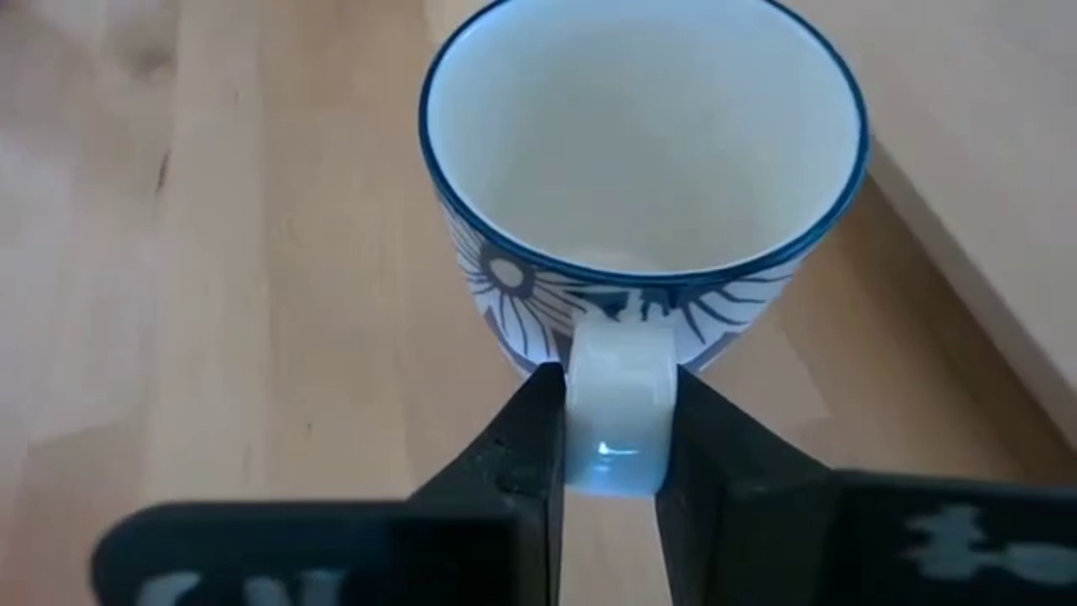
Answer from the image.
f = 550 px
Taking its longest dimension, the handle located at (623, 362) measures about 3 cm.
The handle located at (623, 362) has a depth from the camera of 9 cm.
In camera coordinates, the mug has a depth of 14 cm.
